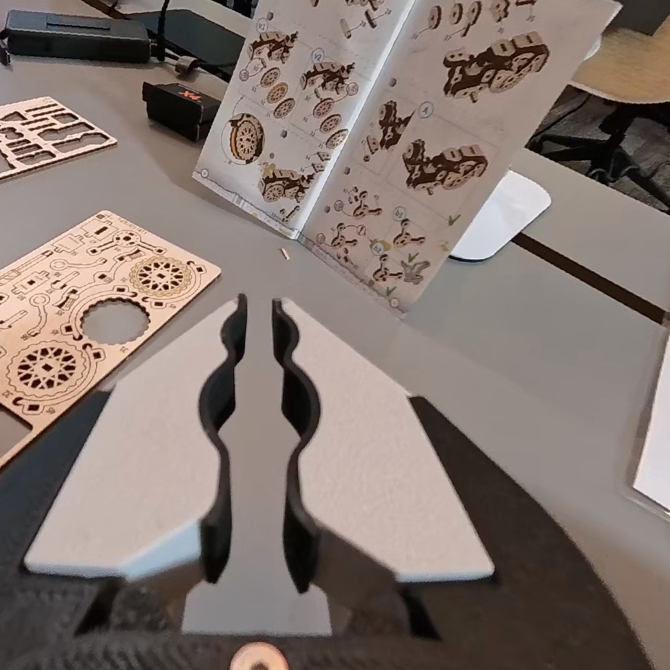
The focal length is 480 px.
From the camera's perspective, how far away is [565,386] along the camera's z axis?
0.282 meters

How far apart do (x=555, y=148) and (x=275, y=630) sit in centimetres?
265.2

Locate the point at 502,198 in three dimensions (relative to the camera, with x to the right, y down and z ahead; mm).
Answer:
(132, -111, 419)

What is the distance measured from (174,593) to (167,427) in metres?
0.027

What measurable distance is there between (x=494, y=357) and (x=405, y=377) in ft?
0.193

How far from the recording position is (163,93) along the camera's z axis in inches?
14.30

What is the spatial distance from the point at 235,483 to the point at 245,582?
38 mm

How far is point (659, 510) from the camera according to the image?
0.240 meters

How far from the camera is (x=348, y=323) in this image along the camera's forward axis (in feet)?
0.897

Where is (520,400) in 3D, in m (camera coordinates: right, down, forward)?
(0.093, 0.034, 0.267)

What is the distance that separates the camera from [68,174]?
0.997 ft

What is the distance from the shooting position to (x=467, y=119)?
25.4cm

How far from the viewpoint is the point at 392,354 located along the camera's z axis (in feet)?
0.870

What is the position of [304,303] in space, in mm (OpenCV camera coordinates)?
(-19, -18, 276)

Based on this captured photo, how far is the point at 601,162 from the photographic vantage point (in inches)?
86.68

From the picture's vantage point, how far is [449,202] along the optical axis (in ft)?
0.866
